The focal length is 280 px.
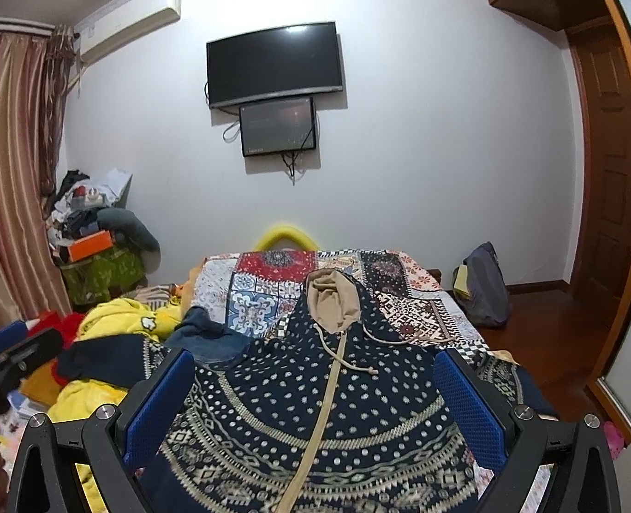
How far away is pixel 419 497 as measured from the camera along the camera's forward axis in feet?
0.697

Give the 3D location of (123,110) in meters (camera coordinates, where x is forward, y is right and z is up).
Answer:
(1.391, -1.264, 0.994)

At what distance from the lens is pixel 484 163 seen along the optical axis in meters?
1.419

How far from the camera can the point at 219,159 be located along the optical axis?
150.3 centimetres

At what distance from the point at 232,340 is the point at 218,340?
0.113 ft

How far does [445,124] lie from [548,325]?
1347 mm

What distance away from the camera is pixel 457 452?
0.265m

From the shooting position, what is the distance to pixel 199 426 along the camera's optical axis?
13.94 inches

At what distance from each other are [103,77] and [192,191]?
4.008 ft

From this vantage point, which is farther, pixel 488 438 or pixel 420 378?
pixel 420 378

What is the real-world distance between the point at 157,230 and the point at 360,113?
1.431m

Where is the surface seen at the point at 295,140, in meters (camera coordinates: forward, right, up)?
(1.379, -0.099, 0.600)

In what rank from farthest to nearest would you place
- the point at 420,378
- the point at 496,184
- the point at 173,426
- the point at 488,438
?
the point at 496,184 > the point at 420,378 > the point at 173,426 > the point at 488,438

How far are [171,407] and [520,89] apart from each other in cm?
211.7

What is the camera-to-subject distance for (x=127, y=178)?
4.981ft

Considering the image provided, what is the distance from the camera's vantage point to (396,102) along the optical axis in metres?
1.350

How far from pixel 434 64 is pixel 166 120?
1.606 meters

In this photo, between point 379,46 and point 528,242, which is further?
point 528,242

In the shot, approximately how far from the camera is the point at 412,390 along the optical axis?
40.2 cm

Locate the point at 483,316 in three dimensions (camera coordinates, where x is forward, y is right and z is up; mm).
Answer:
(1352, 927, -317)

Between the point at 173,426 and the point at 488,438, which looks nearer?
the point at 488,438

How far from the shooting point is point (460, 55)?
3.960ft

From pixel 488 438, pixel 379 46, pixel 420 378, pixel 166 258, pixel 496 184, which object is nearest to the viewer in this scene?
pixel 488 438
